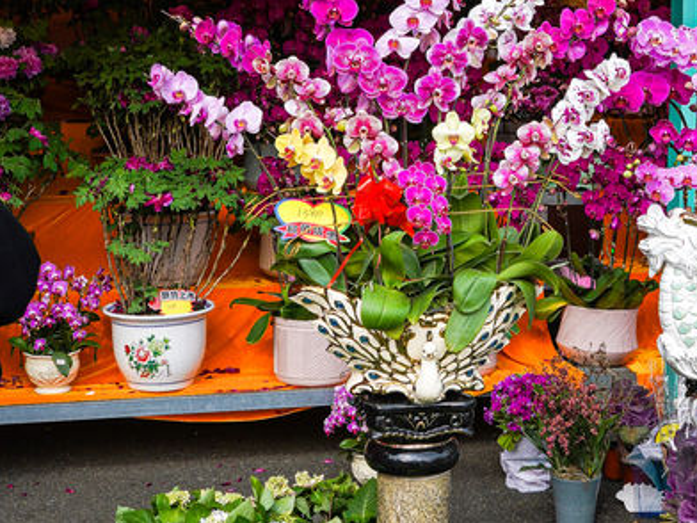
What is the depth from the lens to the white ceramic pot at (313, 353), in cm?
399.0
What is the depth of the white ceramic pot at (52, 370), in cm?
383.0
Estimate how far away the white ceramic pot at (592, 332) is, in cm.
405.5
